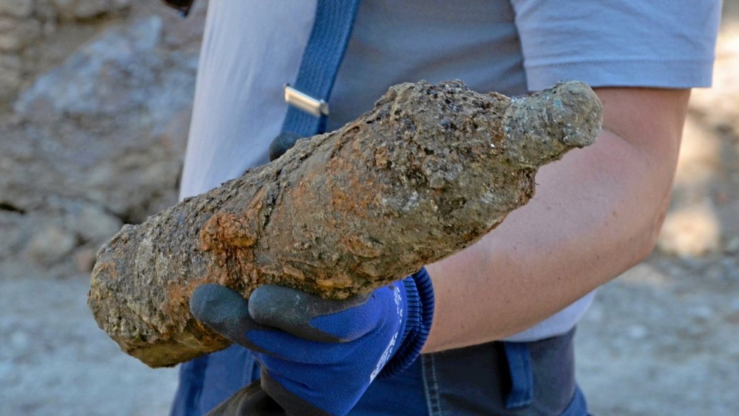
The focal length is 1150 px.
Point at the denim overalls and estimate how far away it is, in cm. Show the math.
Pixel: (422, 383)
Edges: (180, 386), (573, 379)
Apparent span = √((573 - 180)² + (386 - 379)²) = 393 px
True span ≈ 33.7 cm
Depth = focal length · true span / apparent span = 1150 · 33.7 / 393 = 98.6 cm
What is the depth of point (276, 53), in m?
0.980
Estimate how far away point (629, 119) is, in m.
0.900
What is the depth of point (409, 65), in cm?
95.6
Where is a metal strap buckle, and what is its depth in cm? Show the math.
Pixel: (305, 101)
Edges: (284, 92), (327, 113)
Apparent span = √((327 - 284)² + (113 - 92)²) = 48 px
True span ≈ 3.9 cm
Depth = focal length · true span / apparent span = 1150 · 3.9 / 48 = 93.4 cm
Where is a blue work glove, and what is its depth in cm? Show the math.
Pixel: (323, 338)
Edges: (194, 315), (425, 339)
Apparent span = √((425 - 194)² + (339 - 315)²) = 232 px
True span ≈ 16.7 cm
Depth = focal length · true span / apparent span = 1150 · 16.7 / 232 = 82.8 cm
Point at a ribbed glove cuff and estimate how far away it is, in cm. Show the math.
Pixel: (413, 323)
Edges: (399, 372), (425, 267)
Apparent span = √((425 - 399)² + (372 - 267)²) = 108 px
True span ≈ 8.1 cm
Depth = focal length · true span / apparent span = 1150 · 8.1 / 108 = 86.2 cm
